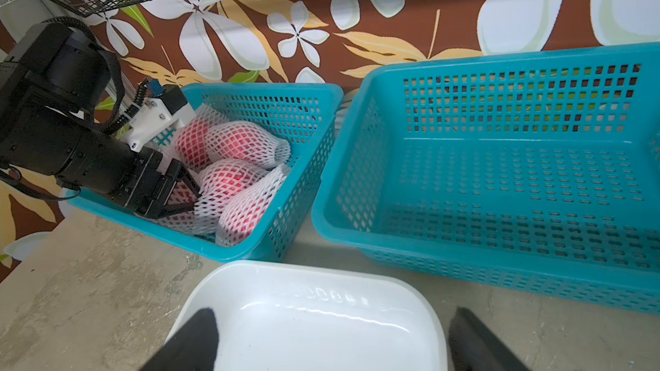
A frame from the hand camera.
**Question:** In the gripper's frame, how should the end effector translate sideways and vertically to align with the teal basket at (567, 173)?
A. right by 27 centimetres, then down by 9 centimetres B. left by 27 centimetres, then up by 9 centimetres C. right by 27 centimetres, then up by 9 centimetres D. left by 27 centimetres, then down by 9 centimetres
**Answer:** A.

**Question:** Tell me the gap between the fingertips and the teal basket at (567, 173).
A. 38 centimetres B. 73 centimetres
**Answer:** A.

